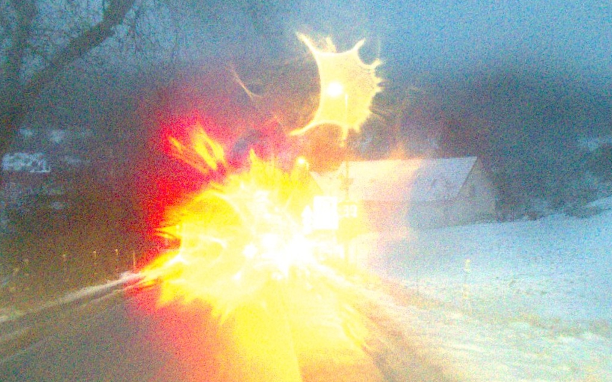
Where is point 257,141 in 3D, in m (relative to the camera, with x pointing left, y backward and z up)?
(2.53, -50.21, 2.45)

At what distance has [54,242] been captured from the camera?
34.5 meters

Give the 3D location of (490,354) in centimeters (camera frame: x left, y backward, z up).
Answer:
(-212, -1110, -179)

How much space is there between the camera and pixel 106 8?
965 inches

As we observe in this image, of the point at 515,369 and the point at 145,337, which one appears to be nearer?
the point at 515,369

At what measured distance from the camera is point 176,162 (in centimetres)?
6972

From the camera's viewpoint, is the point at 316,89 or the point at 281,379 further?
the point at 316,89

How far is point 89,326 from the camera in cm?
1622

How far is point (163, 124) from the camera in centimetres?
7072

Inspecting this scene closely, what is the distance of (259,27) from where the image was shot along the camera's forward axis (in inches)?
1104

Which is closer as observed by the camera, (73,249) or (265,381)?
(265,381)

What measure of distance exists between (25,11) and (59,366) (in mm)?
13381

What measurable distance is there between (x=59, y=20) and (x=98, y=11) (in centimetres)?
511

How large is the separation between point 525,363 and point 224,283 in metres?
19.3

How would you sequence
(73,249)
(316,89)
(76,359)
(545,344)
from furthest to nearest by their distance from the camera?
(316,89) > (73,249) > (545,344) > (76,359)

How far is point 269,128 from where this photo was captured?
50.4 m

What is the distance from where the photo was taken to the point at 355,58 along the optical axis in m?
49.8

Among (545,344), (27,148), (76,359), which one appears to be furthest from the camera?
(27,148)

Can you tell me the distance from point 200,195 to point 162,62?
39.7m

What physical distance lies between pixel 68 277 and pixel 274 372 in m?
26.1

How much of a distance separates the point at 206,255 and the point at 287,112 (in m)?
21.6

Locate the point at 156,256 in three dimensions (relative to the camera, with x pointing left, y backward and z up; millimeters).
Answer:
(8583, -55510, -3589)

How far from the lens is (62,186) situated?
36.6 meters
